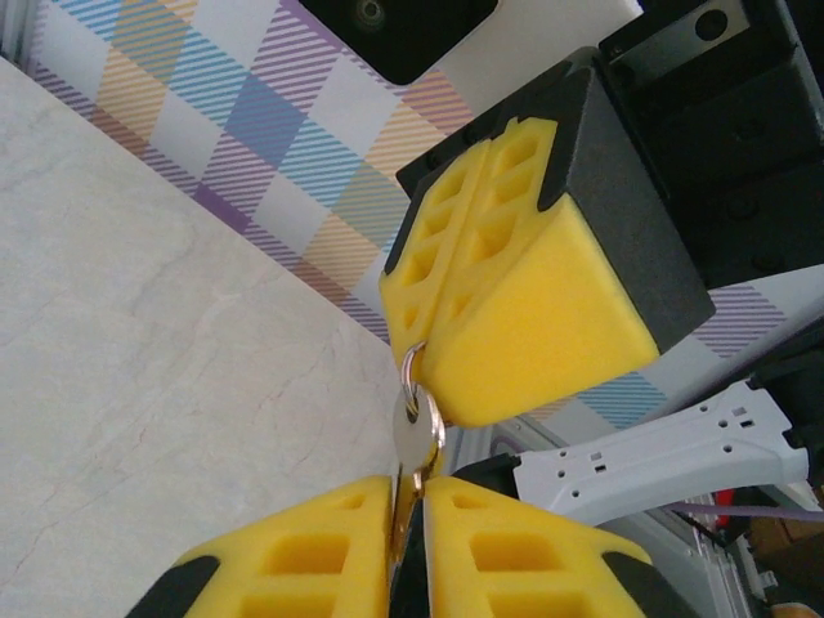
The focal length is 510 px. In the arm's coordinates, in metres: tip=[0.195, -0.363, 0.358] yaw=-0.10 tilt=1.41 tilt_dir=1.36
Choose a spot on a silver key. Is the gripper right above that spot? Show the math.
Silver key: pixel (415, 444)
Spot straight below the gripper: below the picture
Error right in the picture ≈ -0.008 m
Error up in the picture ≈ 0.000 m
Picture right, in the arm's axes = (cos(yaw), sin(yaw)) = (cos(-0.10), sin(-0.10)) = (0.995, -0.100)
Picture up, in the arm's axes = (-sin(yaw), cos(yaw)) = (0.100, 0.995)
Move = error right * picture right + error up * picture up = -0.008 * (0.995, -0.100) + 0.000 * (0.100, 0.995) = (-0.008, 0.001) m
New position = tip + move = (0.195, -0.363) + (-0.008, 0.001) = (0.187, -0.362) m
Length of the move = sqrt((-0.008)^2 + 0.001^2) = 0.008 m
Lined up (within 0.02 m)? 0.008 < 0.02, so yes
